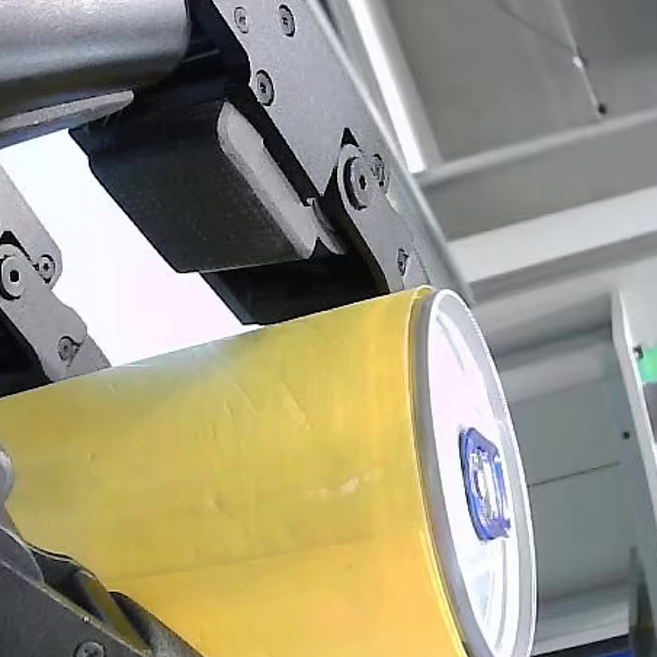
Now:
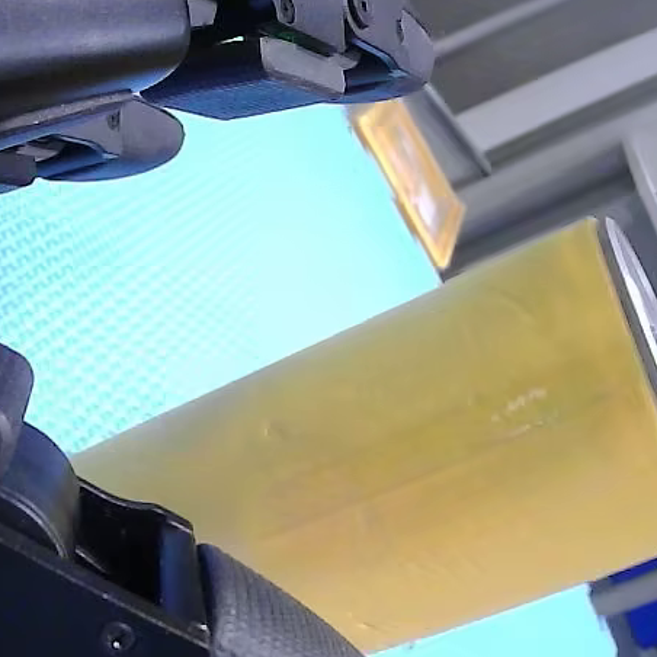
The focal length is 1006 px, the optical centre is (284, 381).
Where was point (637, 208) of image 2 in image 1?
[610, 360]
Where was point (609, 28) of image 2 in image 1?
[620, 175]
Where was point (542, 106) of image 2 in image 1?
[538, 245]
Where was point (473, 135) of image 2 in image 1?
[461, 265]
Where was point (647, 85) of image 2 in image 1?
[647, 238]
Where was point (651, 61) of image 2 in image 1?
[656, 215]
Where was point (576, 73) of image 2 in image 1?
[578, 216]
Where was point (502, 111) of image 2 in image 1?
[496, 243]
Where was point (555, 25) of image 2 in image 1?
[566, 164]
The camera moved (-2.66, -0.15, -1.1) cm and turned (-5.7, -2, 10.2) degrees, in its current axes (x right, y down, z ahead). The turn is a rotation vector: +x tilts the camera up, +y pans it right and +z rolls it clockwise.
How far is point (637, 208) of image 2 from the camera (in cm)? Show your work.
Same point in image 1: (610, 360)
Lens distortion: too large to triangulate
Depth by eye: about 158.5 cm
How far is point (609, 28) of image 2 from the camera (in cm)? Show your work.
Same point in image 1: (620, 175)
Lens distortion: too large to triangulate
Depth by eye: about 230.9 cm
